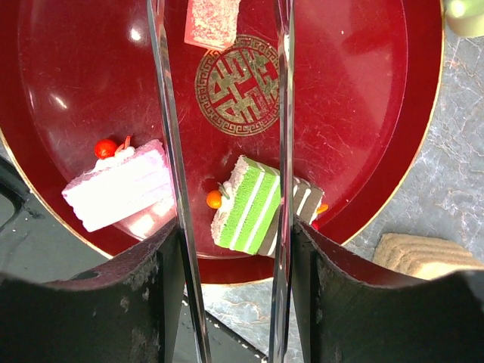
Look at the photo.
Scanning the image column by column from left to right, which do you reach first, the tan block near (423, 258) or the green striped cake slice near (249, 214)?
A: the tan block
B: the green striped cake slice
B: the green striped cake slice
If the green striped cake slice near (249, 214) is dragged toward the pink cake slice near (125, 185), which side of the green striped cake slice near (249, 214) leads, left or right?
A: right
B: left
B: left
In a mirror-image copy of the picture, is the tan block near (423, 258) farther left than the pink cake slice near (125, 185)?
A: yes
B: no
A: yes
